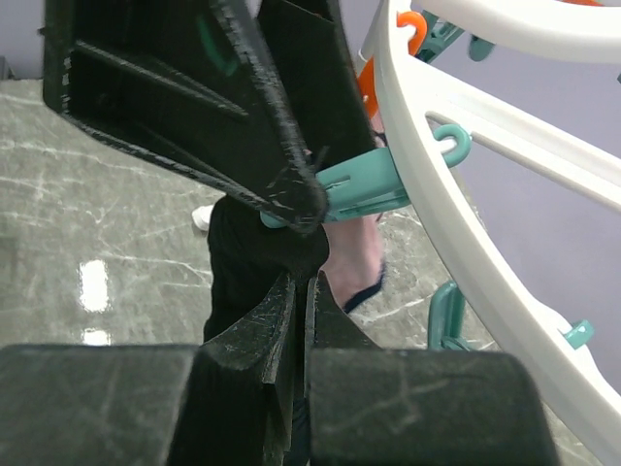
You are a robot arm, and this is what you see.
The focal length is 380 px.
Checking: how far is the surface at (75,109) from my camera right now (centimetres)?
11.0 centimetres.
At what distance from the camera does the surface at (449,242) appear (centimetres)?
10.1 centimetres.
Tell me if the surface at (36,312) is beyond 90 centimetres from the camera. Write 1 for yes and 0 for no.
0
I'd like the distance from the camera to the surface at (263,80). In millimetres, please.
101 millimetres.
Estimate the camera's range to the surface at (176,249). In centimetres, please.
51.2 centimetres.
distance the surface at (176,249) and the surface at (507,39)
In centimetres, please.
45.4 centimetres.
